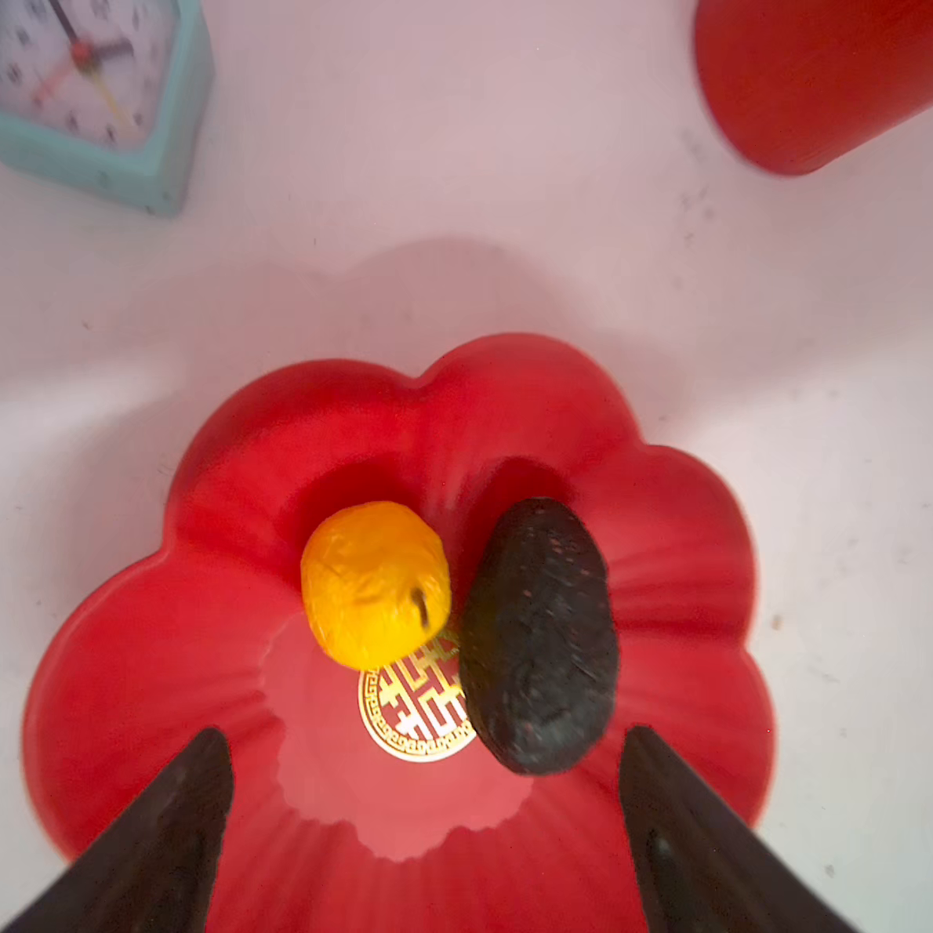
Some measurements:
The photo shows the yellow fruit located at [374, 582], relative to the avocado, on the left.
Horizontal centring requires the clock to move toward the right.
Which way the clock moves to reach the gold emblem, left or right in the image: right.
In image terms, the vertical direction the yellow fruit located at [374, 582] must move to reach the clock is up.
Vertical direction of the gold emblem from the clock in the frame: down
Sliding the clock over to the avocado would move it in the image in this vertical direction: down.
